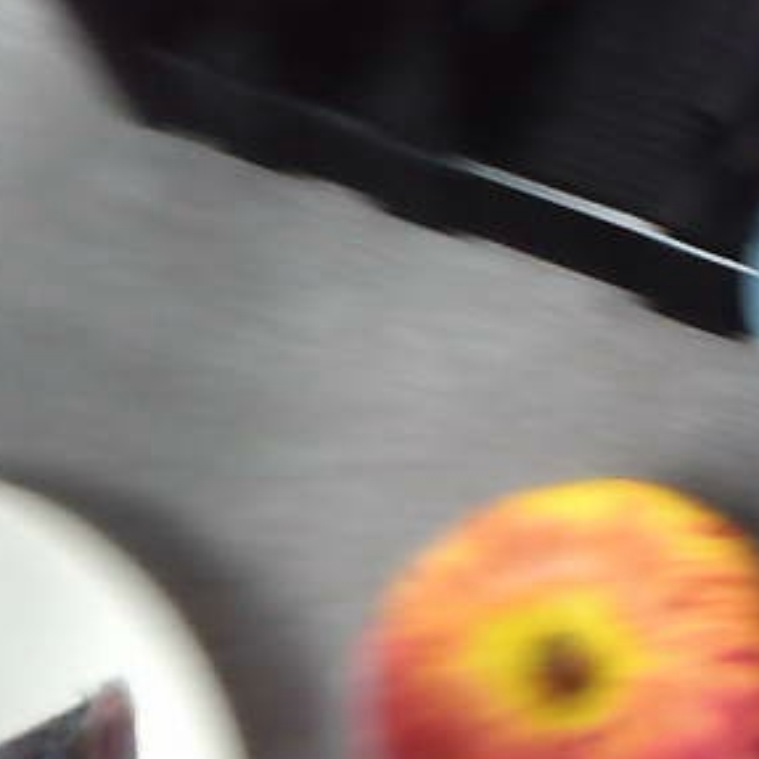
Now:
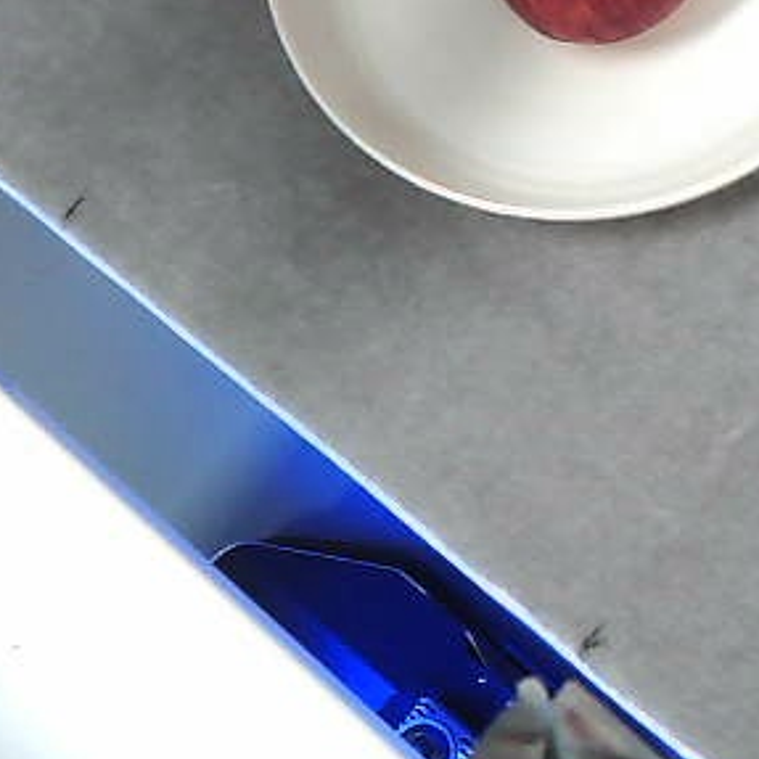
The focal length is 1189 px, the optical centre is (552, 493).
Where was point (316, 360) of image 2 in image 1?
out of view
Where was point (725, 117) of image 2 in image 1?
out of view
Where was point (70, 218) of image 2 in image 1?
out of view
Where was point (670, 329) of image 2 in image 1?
out of view
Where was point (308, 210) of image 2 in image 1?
out of view
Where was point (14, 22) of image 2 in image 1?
out of view
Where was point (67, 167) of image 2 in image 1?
out of view
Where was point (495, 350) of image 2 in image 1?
out of view
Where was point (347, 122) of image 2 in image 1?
out of view
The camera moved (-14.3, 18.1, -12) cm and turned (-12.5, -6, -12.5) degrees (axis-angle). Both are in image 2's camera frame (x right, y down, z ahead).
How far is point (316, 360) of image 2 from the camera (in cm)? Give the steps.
Same point in image 1: out of view, so can't triangulate
Depth by eye ≈ 36.4 cm
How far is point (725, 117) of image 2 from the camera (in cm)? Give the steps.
Same point in image 1: out of view, so can't triangulate
Depth by eye ≈ 35.3 cm
